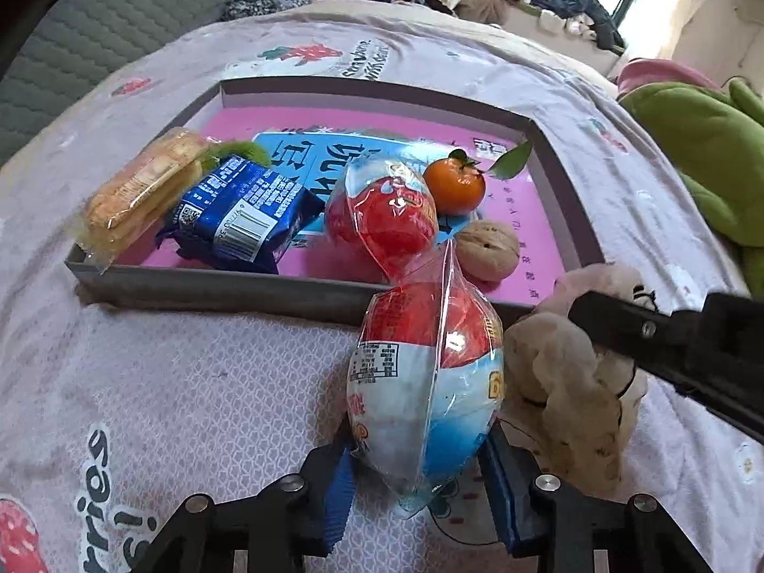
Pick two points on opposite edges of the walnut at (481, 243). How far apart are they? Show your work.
Real size: about 3.4 cm
Edges: (466, 224), (508, 276)
Size in the image = sqrt((508 - 466)^2 + (276 - 224)^2) = 67 px
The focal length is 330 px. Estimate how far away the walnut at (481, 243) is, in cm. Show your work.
Depth = focal length * real size / size in the image = 330 * 3.4 / 67 = 16.7 cm
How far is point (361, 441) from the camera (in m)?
0.09
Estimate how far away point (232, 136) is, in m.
0.20
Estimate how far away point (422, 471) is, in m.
0.09
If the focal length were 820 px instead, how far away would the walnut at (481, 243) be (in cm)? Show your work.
Depth = focal length * real size / size in the image = 820 * 3.4 / 67 = 41.6 cm
